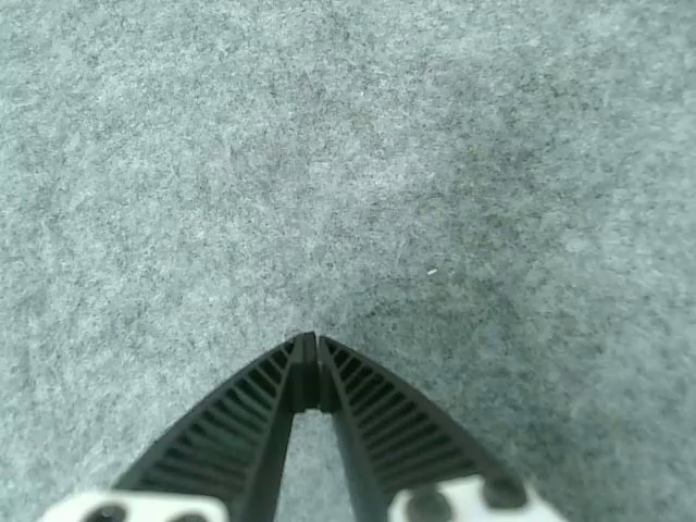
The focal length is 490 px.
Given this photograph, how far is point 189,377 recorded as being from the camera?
164mm

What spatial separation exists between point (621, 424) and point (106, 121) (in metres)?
0.21

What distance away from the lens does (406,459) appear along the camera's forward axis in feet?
0.27

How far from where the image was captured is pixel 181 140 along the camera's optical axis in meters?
0.19

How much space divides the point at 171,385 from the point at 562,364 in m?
0.12

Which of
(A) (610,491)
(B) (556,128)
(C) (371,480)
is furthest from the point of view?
(B) (556,128)

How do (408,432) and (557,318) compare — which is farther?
(557,318)

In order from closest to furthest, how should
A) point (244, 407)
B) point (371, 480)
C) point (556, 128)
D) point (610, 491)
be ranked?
1. point (371, 480)
2. point (244, 407)
3. point (610, 491)
4. point (556, 128)

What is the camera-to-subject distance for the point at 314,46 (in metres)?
0.19

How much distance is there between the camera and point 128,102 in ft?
0.66

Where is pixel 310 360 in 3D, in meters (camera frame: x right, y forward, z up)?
(-0.009, 0.119, -0.024)

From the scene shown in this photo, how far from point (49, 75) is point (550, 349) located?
0.23m

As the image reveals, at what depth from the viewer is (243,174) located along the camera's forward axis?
18.2 centimetres

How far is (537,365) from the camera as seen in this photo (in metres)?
0.15

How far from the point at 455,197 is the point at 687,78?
0.09 meters

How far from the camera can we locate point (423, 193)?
167mm

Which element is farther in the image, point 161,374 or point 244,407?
point 161,374

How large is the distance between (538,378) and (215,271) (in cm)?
11.1

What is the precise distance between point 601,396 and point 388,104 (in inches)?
4.63

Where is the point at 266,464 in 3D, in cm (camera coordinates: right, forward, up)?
(-1.4, 8.6, -3.6)

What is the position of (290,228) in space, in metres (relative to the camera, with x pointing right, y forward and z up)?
(-0.019, 0.172, 0.011)

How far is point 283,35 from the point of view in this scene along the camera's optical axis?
0.20m

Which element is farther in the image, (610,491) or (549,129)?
(549,129)
